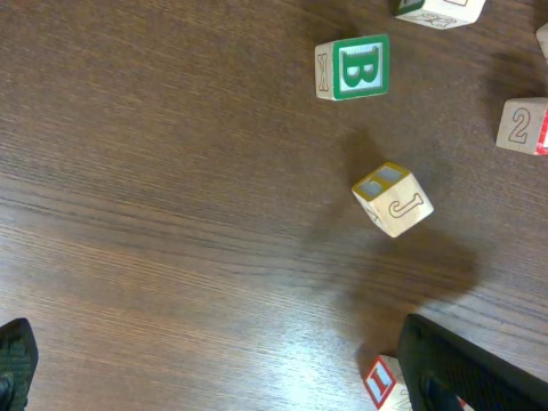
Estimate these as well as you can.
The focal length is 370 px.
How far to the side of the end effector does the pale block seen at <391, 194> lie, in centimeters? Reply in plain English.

Measured sideways from the fingers, the position of the pale block seen at <391, 194> is 10.1 cm right.

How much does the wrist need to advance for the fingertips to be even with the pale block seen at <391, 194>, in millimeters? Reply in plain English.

Measured along the approach axis, the fingertips are short of the pale block seen at <391, 194> by 128 mm.

